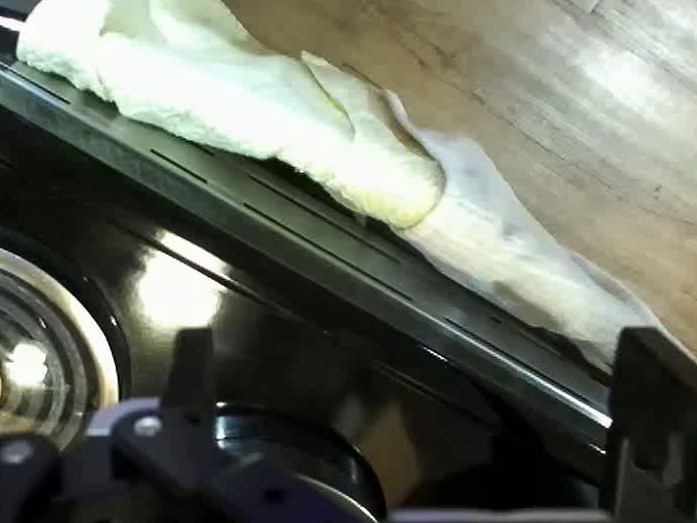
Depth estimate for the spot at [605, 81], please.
Maybe 136.3cm.
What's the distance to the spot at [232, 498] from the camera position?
Approximately 8.6cm.
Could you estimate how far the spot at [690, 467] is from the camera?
13.4cm, roughly.
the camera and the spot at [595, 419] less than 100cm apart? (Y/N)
Y.
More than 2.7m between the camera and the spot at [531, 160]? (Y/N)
N.
